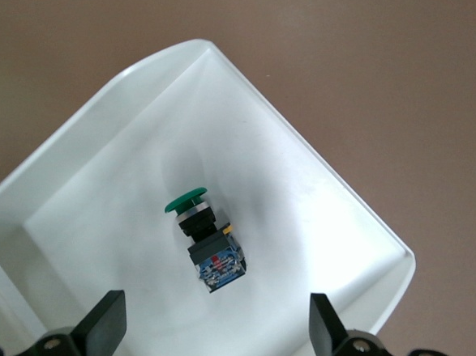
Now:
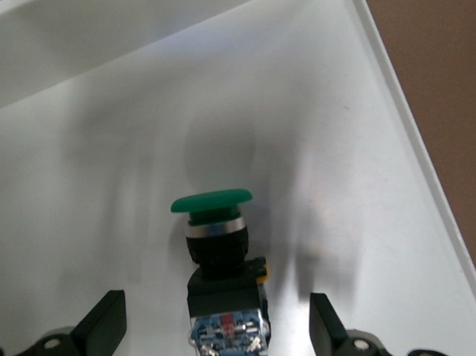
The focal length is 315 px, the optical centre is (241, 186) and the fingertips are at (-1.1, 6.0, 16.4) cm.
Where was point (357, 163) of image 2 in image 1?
[263, 149]
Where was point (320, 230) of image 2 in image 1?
[257, 192]
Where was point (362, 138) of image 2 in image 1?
[260, 134]
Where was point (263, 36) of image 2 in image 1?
[183, 102]
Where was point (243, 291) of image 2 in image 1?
[219, 240]
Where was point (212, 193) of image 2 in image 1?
[183, 195]
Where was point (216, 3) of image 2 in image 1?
[147, 98]
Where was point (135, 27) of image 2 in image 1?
[107, 129]
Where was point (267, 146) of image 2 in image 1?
[209, 159]
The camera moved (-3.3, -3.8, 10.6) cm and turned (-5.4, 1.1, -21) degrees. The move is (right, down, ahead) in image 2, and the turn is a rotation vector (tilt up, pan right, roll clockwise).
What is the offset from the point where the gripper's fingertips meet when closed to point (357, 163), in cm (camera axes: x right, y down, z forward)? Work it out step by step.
In image 1: (263, 149)
Lens distortion: small
Without the rotation = (263, 149) rotated by (5.4, -1.1, 21) degrees = (275, 129)
Disparity in x = 275 − 357 = -82 px
Pixels from centre = 275 − 241 = 34 px
Depth = (focal length × move right − pixels from centre × move ahead) ÷ disparity = (315 × (-3.3) − 34 × 10.6) ÷ (-82) = (-1039.5 − 360.4) ÷ (-82) = -1399.9 ÷ (-82) = 17.1 cm
Right of the camera = (x − centre x) × depth ÷ focal length = (357 − 241) × 17.1 ÷ 315 = 6.3 cm
Down from the camera = (y − centre y) × depth ÷ focal length = (163 − 186) × 17.1 ÷ 315 = -1.2 cm
Offset = (right, down, depth) − fingertips = (6.3, -1.2, 17.1) − (-1.1, 6.0, 16.4) = (7.4, -7.2, 0.7) cm
Between the fingers? no
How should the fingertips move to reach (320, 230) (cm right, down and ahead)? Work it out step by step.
In image 1: (257, 192)
Lens distortion: small
Without the rotation = (257, 192) rotated by (5.4, -1.1, 21) degrees = (253, 167)
Disparity in x = 253 − 320 = -67 px
Pixels from centre = 253 − 241 = 12 px
Depth = (focal length × move right − pixels from centre × move ahead) ÷ disparity = (315 × (-3.3) − 12 × 10.6) ÷ (-67) = (-1039.5 − 127.2) ÷ (-67) = -1166.7 ÷ (-67) = 17.4 cm
Right of the camera = (x − centre x) × depth ÷ focal length = (320 − 241) × 17.4 ÷ 315 = 4.4 cm
Down from the camera = (y − centre y) × depth ÷ focal length = (230 − 186) × 17.4 ÷ 315 = 2.4 cm
Offset = (right, down, depth) − fingertips = (4.4, 2.4, 17.4) − (-1.1, 6.0, 16.4) = (5.5, -3.6, 1.0) cm
Between the fingers? no
